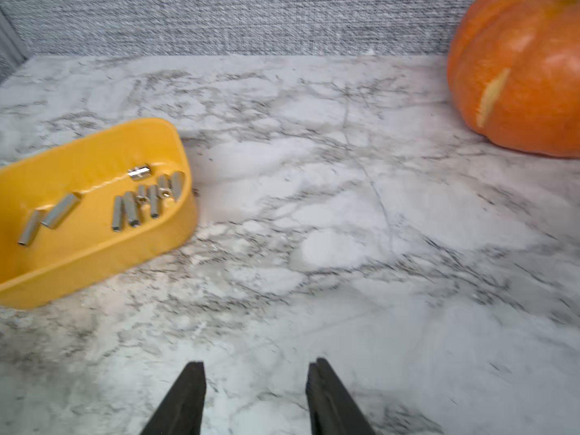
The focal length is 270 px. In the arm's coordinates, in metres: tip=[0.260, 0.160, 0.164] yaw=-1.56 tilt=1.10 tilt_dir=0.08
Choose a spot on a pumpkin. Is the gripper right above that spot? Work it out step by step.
Pumpkin: pixel (550, 62)
Where the gripper would land: (282, 411)
Gap right in the picture ≈ 0.248 m
Gap up in the picture ≈ 0.228 m
Picture right, in the arm's axes = (cos(yaw), sin(yaw)) = (cos(-1.56), sin(-1.56)) = (0.011, -1.000)
Picture up, in the arm's axes = (-sin(yaw), cos(yaw)) = (1.000, 0.011)
Move = gap right × picture right + gap up × picture up = 0.248 × (0.011, -1.000) + 0.228 × (1.000, 0.011) = (0.231, -0.245) m
Goal = tip + move = (0.260, 0.160) + (0.231, -0.245) = (0.491, -0.085) m
Distance to move = √(0.231² + (-0.245)²) = 0.337 m
Lined up (within 0.02 m)? 0.337 ≥ 0.02, so no
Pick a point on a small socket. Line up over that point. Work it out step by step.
Small socket: pixel (130, 202)
Where the gripper would land: (282, 411)
Gap right in the picture ≈ -0.179 m
Gap up in the picture ≈ 0.203 m
Picture right, in the arm's axes = (cos(yaw), sin(yaw)) = (cos(-1.56), sin(-1.56)) = (0.011, -1.000)
Picture up, in the arm's axes = (-sin(yaw), cos(yaw)) = (1.000, 0.011)
Move = gap right × picture right + gap up × picture up = -0.179 × (0.011, -1.000) + 0.203 × (1.000, 0.011) = (0.201, 0.181) m
Goal = tip + move = (0.260, 0.160) + (0.201, 0.181) = (0.461, 0.341) m
Distance to move = √(0.201² + 0.181²) = 0.270 m
Lined up already (within 0.02 m)? 0.270 ≥ 0.02, so no
